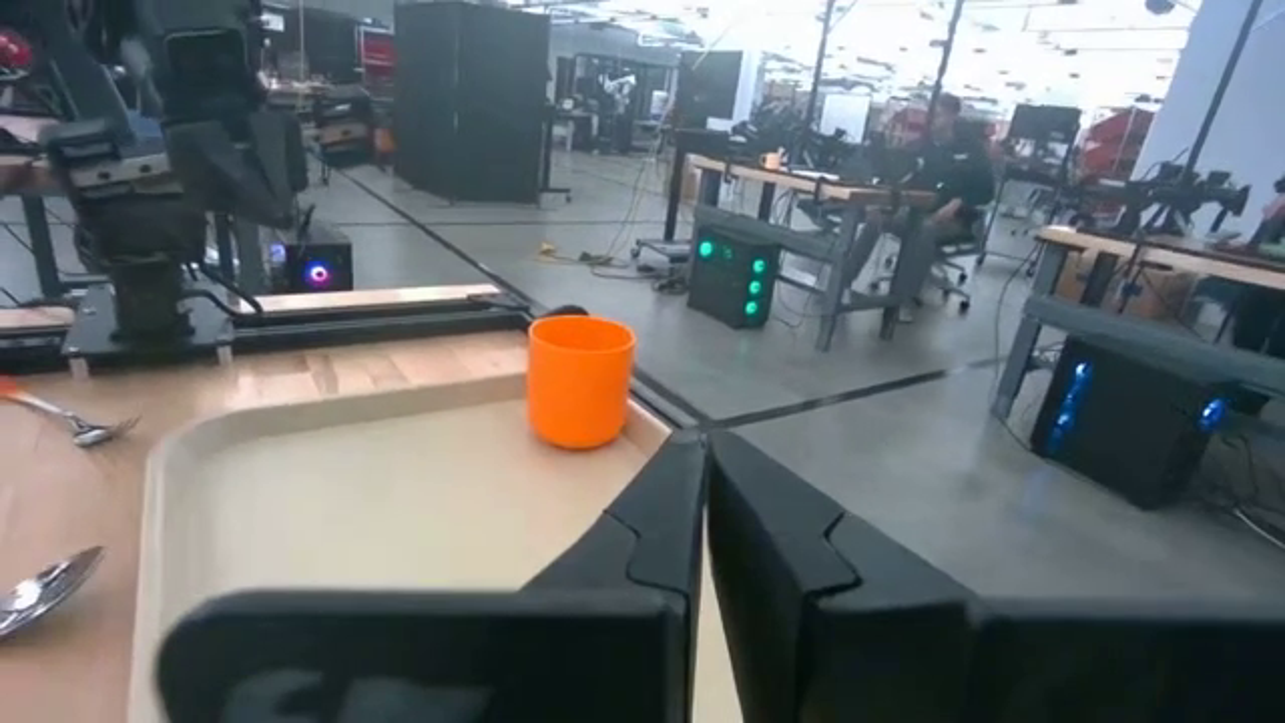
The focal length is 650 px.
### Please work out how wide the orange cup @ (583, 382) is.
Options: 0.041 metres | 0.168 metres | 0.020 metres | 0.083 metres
0.083 metres

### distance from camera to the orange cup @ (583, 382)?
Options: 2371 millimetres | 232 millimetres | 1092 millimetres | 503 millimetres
503 millimetres

